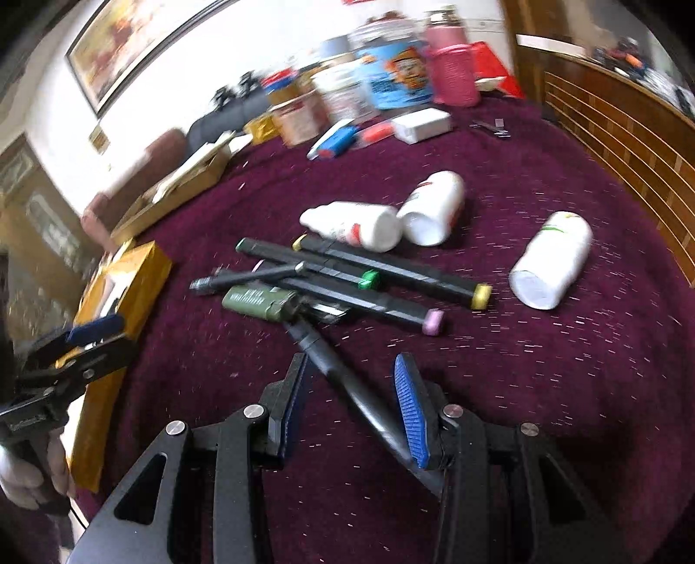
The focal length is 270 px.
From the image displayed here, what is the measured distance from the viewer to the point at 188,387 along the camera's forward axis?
6.81 inches

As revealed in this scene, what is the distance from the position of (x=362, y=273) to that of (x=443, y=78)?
13.82 inches

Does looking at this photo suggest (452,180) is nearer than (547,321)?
No

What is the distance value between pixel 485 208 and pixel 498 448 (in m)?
0.183

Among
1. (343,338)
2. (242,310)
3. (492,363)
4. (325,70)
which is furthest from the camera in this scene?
(325,70)

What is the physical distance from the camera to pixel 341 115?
35.7 centimetres

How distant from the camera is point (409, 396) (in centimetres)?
9.0

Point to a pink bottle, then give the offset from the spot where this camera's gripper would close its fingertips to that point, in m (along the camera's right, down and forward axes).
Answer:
(451, 78), offset (0.151, -0.356, 0.147)

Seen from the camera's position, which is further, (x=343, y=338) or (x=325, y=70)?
(x=325, y=70)

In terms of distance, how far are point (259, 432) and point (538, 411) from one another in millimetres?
126

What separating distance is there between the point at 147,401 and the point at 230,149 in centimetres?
61.4

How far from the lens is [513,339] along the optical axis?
0.412ft

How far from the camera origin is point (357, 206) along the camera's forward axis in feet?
0.585

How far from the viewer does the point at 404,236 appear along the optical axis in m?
0.192

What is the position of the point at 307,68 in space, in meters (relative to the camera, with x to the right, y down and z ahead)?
(-0.224, -1.237, 1.062)

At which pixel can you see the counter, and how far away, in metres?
(542, 390), 0.104 metres

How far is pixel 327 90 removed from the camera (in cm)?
32.5

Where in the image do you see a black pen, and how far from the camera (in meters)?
(347,382), 0.133 meters

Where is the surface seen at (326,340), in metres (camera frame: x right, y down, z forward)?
(-0.013, 0.028, 0.162)

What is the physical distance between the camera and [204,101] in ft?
4.145
